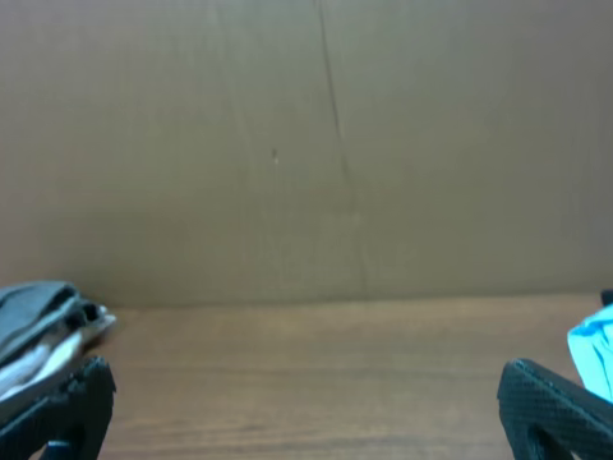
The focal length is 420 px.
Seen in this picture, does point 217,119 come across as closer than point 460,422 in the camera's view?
No

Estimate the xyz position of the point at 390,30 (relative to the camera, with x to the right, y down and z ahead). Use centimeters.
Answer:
(10.5, -25.0, 51.5)

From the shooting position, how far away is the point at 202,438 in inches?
18.56

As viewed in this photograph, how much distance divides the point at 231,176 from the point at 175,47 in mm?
199

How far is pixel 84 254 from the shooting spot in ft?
2.574

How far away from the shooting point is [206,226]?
696mm

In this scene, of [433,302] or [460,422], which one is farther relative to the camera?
[433,302]

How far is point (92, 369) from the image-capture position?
0.286 feet

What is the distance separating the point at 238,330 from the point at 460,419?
36.3 centimetres

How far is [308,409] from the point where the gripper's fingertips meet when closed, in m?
0.426

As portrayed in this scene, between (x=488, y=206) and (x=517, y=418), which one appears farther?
(x=488, y=206)

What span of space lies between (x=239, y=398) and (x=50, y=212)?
517 mm

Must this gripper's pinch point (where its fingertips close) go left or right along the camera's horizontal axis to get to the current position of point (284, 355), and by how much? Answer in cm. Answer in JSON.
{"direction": "left", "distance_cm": 3.1}

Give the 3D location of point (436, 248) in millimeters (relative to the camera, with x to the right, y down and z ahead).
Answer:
(195, 28, 622)

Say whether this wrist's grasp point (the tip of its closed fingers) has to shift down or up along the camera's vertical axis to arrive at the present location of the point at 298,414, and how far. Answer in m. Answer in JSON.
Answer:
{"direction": "down", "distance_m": 0.179}

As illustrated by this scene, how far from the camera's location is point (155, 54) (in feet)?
1.946

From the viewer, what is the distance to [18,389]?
58.1 cm

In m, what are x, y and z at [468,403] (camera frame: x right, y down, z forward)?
(0.175, 0.187, 0.447)

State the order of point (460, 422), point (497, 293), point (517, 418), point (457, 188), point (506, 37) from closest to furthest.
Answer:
point (517, 418) < point (460, 422) < point (506, 37) < point (457, 188) < point (497, 293)

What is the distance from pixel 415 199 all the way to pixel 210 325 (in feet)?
1.287

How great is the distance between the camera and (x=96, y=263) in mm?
787

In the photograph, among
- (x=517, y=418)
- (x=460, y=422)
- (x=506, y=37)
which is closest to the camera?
(x=517, y=418)

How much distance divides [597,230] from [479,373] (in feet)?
0.876

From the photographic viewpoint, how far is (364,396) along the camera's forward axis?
19.01 inches

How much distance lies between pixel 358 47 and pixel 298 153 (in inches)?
6.52

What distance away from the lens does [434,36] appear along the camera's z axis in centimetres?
50.7

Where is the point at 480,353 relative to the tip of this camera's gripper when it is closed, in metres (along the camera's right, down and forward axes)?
(0.216, 0.118, 0.417)
